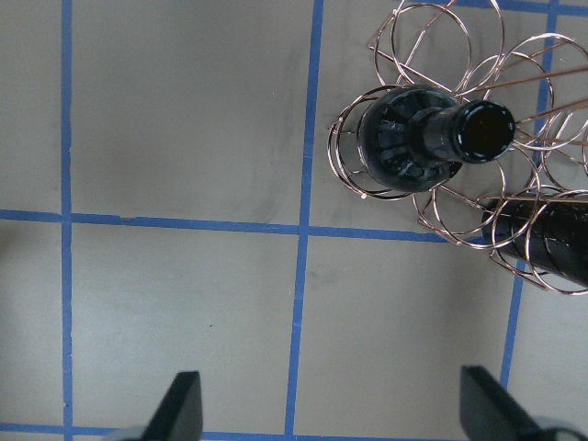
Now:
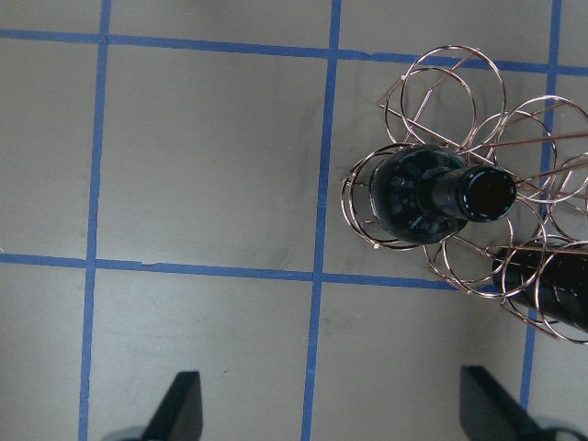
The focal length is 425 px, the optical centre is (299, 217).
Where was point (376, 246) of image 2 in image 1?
[363, 196]
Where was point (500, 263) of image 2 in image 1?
[490, 214]
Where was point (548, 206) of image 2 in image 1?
[542, 154]
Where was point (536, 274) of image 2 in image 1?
[527, 224]
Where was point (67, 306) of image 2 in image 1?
[44, 262]
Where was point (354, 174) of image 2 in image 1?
[341, 119]
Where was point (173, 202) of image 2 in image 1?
[150, 153]
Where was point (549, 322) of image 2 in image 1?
[539, 274]
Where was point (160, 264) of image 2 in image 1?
[139, 218]
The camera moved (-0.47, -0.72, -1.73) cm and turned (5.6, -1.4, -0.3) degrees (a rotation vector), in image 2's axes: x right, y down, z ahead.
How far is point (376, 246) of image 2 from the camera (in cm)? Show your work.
In image 1: (363, 196)
Lens distortion: small
Corrected for the turn = (363, 196) rotated by (-5.6, 1.4, 0.3) degrees = (374, 238)
Parallax in y = 238 - 246 = -8 px, too small to triangulate
Estimated depth ≈ 45.6 cm
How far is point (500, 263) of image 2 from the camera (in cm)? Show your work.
In image 1: (490, 214)
Lens distortion: small
Corrected for the turn = (490, 214) rotated by (-5.6, 1.4, 0.3) degrees = (503, 257)
Parallax in y = 257 - 263 = -6 px, too small to triangulate
Estimated depth ≈ 45.5 cm
